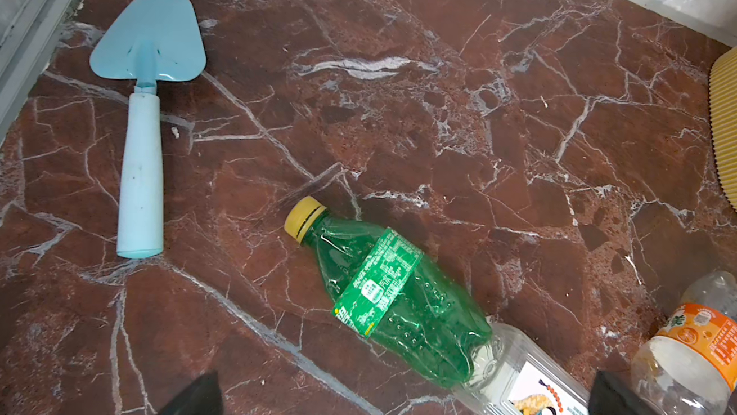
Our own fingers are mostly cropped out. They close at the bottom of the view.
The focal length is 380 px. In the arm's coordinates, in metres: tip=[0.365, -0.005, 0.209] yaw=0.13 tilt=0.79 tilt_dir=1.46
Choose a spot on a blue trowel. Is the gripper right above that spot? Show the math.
Blue trowel: pixel (150, 49)
Spot straight below the gripper: (339, 337)
Offset right in the image ~ -0.142 m
Offset up in the image ~ 0.183 m
Image right, in the arm's axes = (cos(yaw), sin(yaw)) = (cos(0.13), sin(0.13)) = (0.992, 0.130)
Image up, in the arm's axes = (-sin(yaw), cos(yaw)) = (-0.130, 0.992)
Move = offset right * image right + offset up * image up = -0.142 * (0.992, 0.130) + 0.183 * (-0.130, 0.992) = (-0.165, 0.163) m
Target = tip + move = (0.365, -0.005) + (-0.165, 0.163) = (0.200, 0.158) m
Length of the move = sqrt((-0.165)**2 + 0.163**2) = 0.232 m
Lined up (within 0.02 m)? 0.232 >= 0.02, so no
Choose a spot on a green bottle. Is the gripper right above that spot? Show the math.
Green bottle: pixel (390, 290)
Spot straight below the gripper: (339, 337)
Offset right in the image ~ 0.030 m
Offset up in the image ~ 0.029 m
Image right, in the arm's axes = (cos(yaw), sin(yaw)) = (cos(0.13), sin(0.13)) = (0.992, 0.130)
Image up, in the arm's axes = (-sin(yaw), cos(yaw)) = (-0.130, 0.992)
Move = offset right * image right + offset up * image up = 0.030 * (0.992, 0.130) + 0.029 * (-0.130, 0.992) = (0.026, 0.033) m
Target = tip + move = (0.365, -0.005) + (0.026, 0.033) = (0.391, 0.028) m
Length of the move = sqrt(0.026**2 + 0.033**2) = 0.042 m
Lined up (within 0.02 m)? 0.042 >= 0.02, so no
